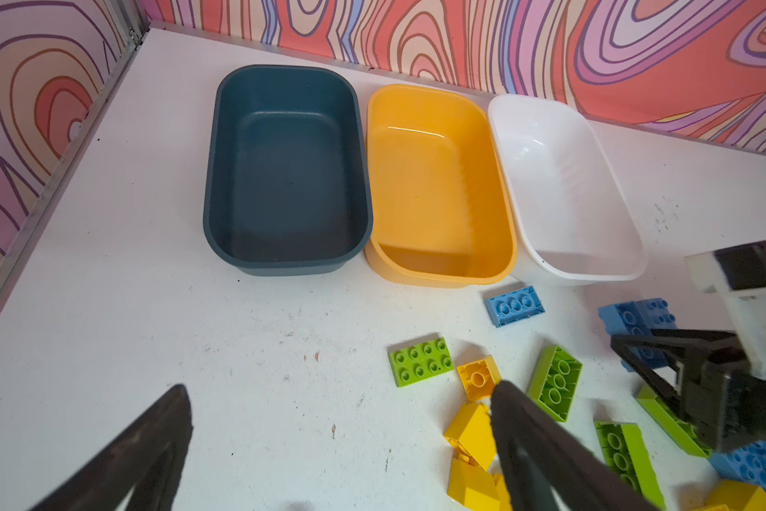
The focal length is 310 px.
Aim at the yellow brick at (469, 434) image vertical direction	down
approach-axis distance from the fingertips to the yellow tub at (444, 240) (inches)	11.1
the yellow brick at (469, 434) L/R of the fingertips	right
the blue brick at (515, 306) distance from lens (inches)	14.5
the blue brick at (515, 306) L/R of the fingertips	right
tool tip to the yellow brick at (469, 434) along axis (inches)	4.4
sideways offset of the yellow tub from fingertips (inches)	right 5.5
